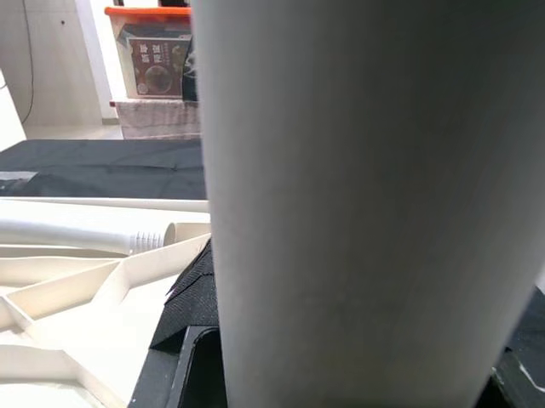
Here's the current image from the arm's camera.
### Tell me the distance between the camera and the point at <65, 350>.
About 23.0cm

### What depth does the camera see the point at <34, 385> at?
About 22.8cm

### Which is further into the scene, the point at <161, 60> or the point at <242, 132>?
The point at <161, 60>

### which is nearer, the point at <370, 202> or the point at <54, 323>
The point at <370, 202>

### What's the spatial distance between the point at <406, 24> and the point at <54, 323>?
About 32.3cm

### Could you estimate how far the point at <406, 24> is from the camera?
About 3.4cm

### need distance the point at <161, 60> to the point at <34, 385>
About 105.5cm

